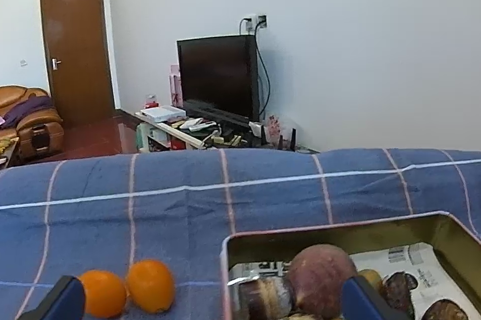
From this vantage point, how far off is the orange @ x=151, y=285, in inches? 7.9 inches or so.
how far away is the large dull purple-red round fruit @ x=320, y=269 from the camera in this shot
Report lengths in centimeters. Approximately 17.3 centimeters.
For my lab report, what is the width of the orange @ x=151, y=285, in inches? That'd be about 1.3 inches.
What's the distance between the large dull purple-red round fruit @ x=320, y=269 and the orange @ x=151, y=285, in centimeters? Best guess: 11.0 centimeters.
